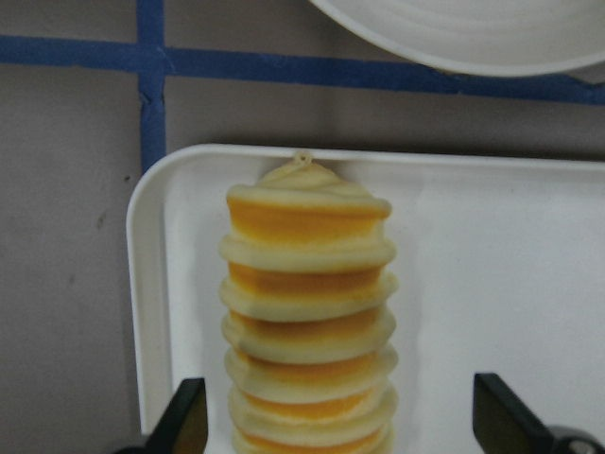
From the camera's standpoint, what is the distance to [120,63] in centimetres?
16.5

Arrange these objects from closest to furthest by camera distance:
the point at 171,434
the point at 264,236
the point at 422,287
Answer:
1. the point at 171,434
2. the point at 264,236
3. the point at 422,287

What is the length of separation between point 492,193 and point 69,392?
0.692ft

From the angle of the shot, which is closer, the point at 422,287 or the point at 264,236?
the point at 264,236

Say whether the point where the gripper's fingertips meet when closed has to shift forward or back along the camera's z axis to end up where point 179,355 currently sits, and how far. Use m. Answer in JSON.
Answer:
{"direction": "forward", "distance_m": 0.038}

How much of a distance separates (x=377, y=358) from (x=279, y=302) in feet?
0.146

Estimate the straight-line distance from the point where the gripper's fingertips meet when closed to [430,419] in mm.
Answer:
72

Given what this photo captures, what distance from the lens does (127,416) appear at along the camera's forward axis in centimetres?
21.0

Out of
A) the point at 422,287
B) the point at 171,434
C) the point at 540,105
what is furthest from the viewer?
the point at 422,287

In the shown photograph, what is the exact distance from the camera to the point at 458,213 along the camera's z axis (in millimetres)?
176

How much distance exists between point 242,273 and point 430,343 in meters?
0.096

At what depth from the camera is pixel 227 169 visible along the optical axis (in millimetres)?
172

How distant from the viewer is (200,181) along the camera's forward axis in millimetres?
174

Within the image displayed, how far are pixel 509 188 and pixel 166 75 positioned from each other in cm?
14.0

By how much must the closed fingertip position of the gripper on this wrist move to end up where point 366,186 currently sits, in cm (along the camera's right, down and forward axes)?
(1.2, -7.5, 1.3)

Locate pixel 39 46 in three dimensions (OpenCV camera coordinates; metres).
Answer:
(-0.101, -0.067, 0.164)

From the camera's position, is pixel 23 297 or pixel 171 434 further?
pixel 23 297

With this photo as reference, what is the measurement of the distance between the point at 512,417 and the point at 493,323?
0.254ft

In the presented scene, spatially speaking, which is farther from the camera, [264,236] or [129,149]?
[129,149]

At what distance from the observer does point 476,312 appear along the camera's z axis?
188mm

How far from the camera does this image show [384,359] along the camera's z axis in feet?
0.529

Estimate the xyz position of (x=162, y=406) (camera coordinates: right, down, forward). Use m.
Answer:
(-0.068, 0.084, 0.202)

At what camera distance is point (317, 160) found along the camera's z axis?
0.553 feet

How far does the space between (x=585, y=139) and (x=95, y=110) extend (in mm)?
191

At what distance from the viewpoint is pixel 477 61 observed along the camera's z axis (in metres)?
0.135

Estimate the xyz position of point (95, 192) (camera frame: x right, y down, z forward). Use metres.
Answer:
(-0.088, -0.013, 0.179)

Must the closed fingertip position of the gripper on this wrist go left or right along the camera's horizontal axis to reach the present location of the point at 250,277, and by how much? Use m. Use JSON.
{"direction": "left", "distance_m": 0.030}
